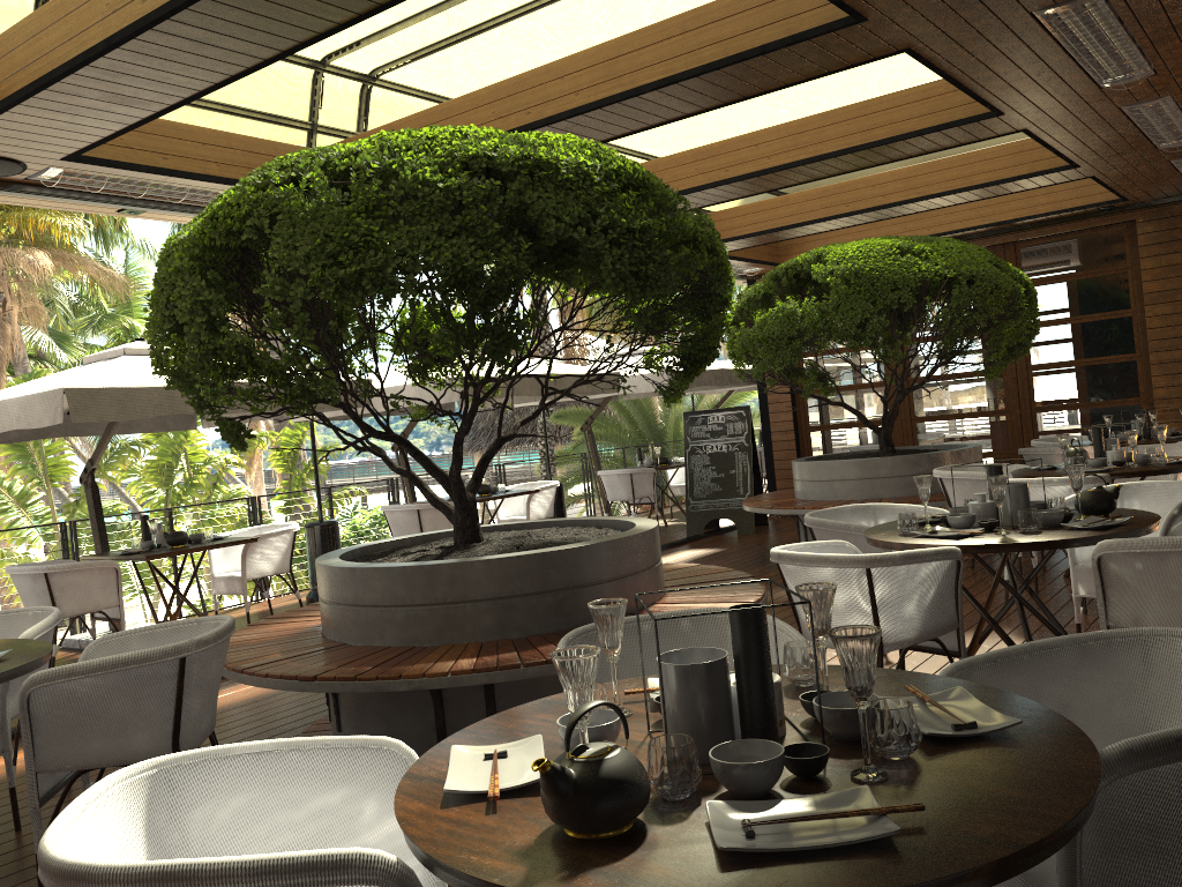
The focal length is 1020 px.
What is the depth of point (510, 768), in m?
1.740
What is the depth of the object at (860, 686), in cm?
159.0
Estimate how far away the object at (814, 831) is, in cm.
141.2
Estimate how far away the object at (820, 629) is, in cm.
201.5
